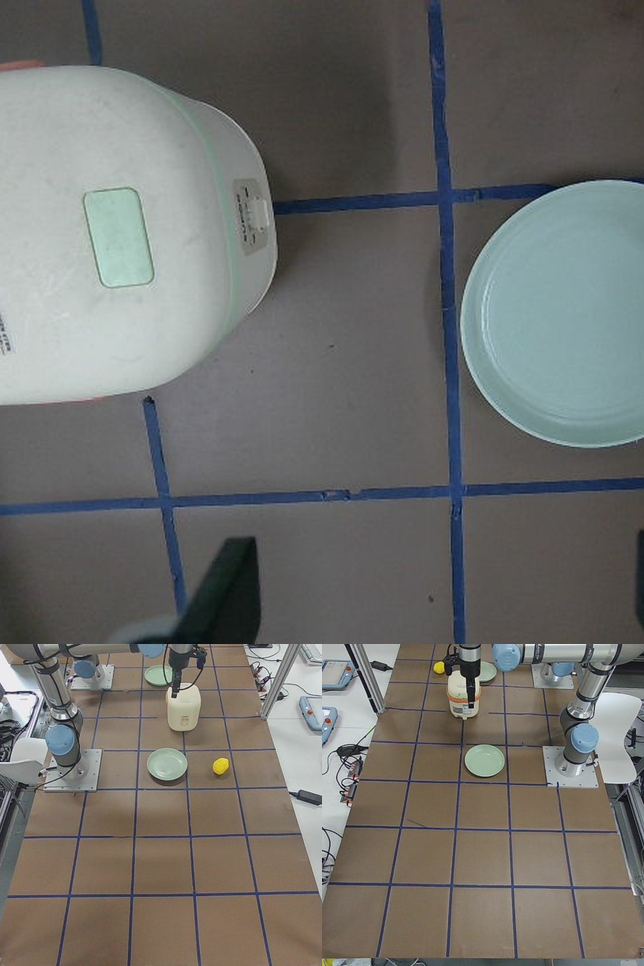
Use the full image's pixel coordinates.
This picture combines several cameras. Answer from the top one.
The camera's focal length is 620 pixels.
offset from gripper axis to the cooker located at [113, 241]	Left by 14.5 centimetres, then up by 8.4 centimetres
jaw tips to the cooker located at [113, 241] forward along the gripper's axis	13.8 centimetres
